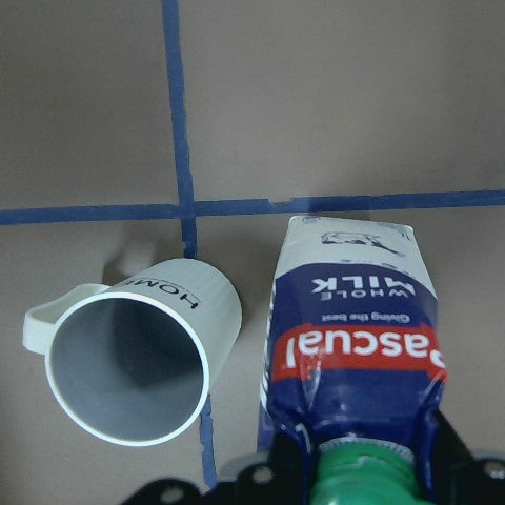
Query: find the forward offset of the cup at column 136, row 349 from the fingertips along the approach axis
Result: To be level with the cup at column 136, row 349, the gripper must still advance 15.9 centimeters.
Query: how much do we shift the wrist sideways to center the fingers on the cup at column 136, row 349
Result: The left-right offset of the cup at column 136, row 349 with respect to the end effector is 13.4 centimeters left.
